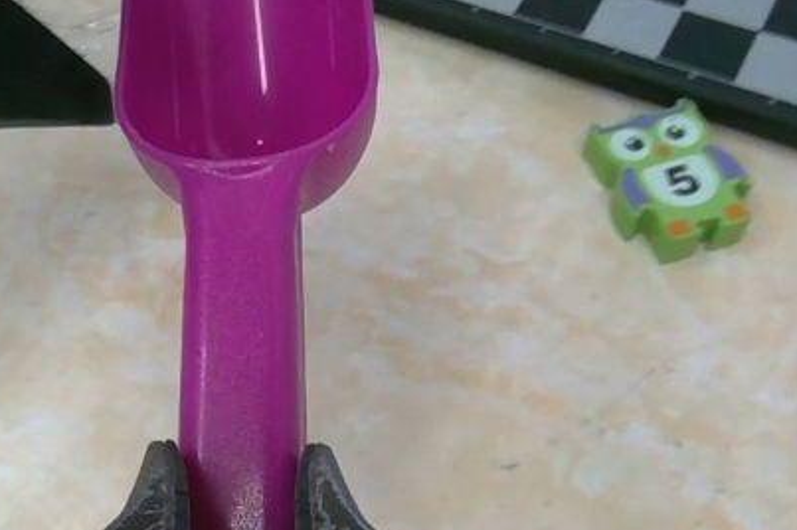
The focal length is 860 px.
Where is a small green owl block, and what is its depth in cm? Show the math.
Pixel: (671, 176)
Opposite edges: (610, 202), (737, 162)
Span in the image = sqrt((737 - 610)^2 + (202 - 162)^2) = 133 px
Real span: about 5.6 cm
Depth = focal length * real span / span in the image = 860 * 5.6 / 133 = 36.2 cm
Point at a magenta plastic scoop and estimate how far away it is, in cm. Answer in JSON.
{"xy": [246, 64], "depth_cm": 17.8}
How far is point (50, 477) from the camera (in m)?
0.353
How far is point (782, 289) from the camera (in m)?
0.352
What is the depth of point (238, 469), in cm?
13.7
